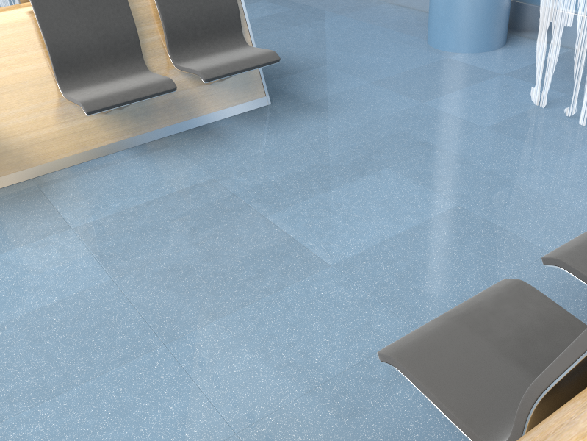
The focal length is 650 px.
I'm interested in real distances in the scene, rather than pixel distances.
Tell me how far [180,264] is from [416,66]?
2.64 metres

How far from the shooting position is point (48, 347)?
2.31 metres

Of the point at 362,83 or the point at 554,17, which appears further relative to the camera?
the point at 362,83

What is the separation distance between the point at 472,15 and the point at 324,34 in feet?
4.13

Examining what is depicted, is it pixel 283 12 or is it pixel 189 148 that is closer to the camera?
pixel 189 148

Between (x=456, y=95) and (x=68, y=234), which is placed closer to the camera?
(x=68, y=234)

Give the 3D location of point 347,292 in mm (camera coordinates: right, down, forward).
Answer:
(204, 275, 2478)

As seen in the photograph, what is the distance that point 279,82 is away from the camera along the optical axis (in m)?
4.46

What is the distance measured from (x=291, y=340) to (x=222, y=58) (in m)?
2.01

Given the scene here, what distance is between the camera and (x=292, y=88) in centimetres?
435

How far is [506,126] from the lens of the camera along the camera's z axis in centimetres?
367

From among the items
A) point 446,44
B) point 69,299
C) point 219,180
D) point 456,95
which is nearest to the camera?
point 69,299

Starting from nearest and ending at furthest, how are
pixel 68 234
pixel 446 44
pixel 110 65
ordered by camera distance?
pixel 68 234, pixel 110 65, pixel 446 44

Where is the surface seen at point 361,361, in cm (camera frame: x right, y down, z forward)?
(23, 47, 217)

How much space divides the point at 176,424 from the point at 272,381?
0.33 m

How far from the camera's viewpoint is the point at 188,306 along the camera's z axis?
246cm

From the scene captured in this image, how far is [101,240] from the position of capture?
114 inches

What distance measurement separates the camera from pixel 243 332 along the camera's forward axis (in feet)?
7.61

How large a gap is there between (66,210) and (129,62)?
98cm

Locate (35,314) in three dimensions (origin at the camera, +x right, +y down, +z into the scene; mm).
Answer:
(-979, 356, 2476)

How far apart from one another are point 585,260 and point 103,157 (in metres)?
2.61

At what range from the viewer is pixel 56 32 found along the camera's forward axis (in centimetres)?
337

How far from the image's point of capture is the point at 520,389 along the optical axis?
60.0 inches
